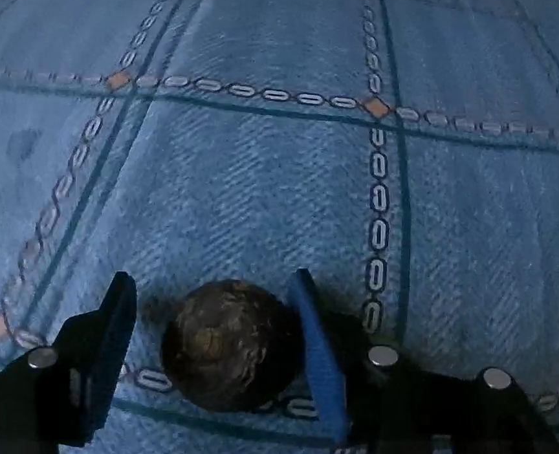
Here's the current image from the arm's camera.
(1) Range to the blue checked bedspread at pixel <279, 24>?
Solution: 20.3 centimeters
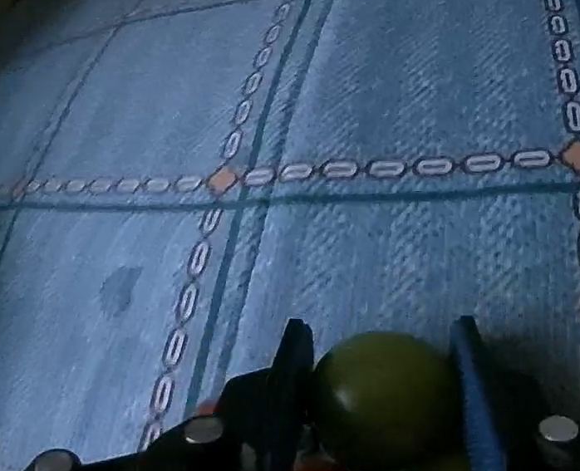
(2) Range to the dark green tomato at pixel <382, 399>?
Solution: 9.8 centimeters
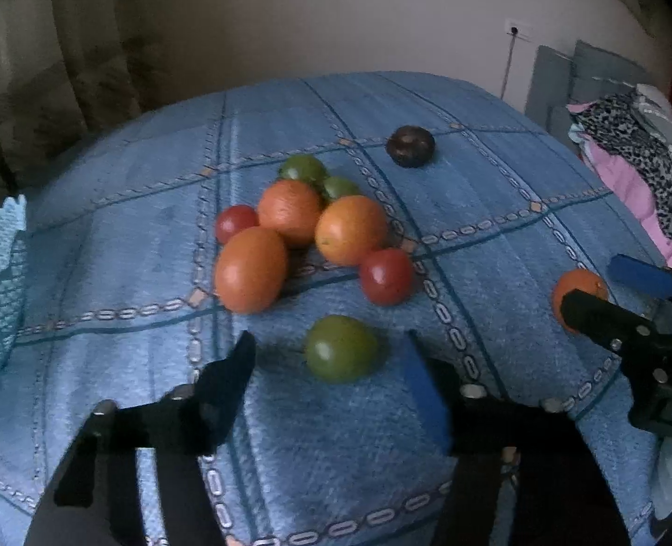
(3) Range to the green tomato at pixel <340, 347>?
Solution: 10.8 centimeters
